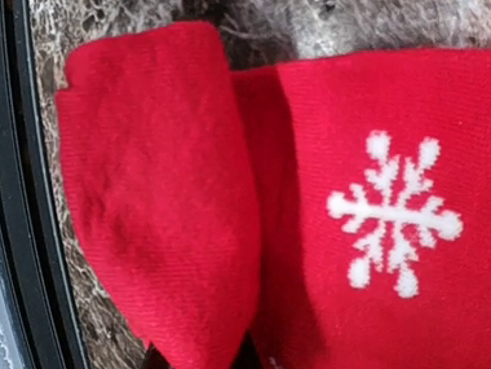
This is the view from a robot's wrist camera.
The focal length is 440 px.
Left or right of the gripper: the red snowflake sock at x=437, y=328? The red snowflake sock at x=437, y=328 lies to the gripper's right.
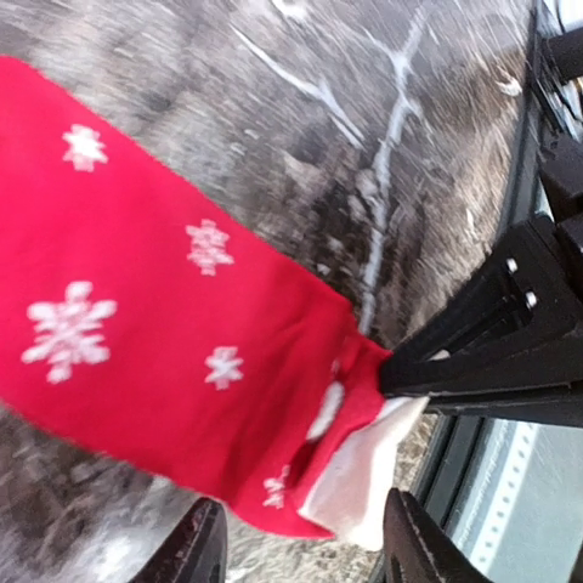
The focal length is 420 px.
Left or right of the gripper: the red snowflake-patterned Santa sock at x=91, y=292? The red snowflake-patterned Santa sock at x=91, y=292 lies to the gripper's left.
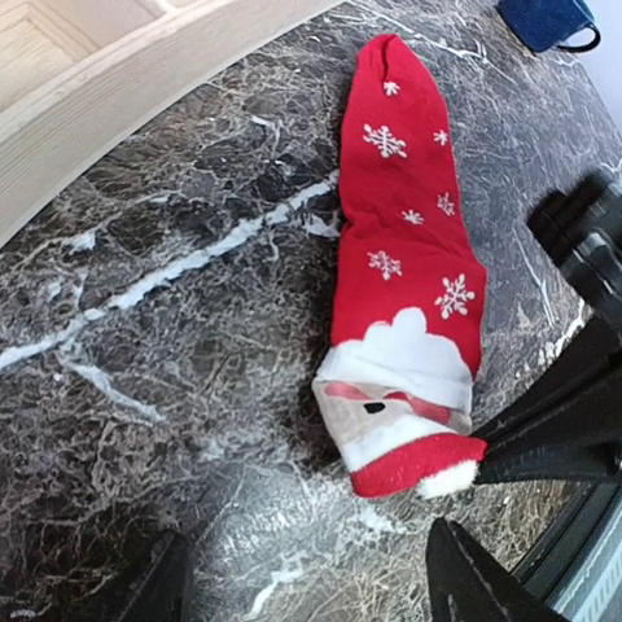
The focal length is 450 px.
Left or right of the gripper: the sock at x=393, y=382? The sock at x=393, y=382 lies to the gripper's right.
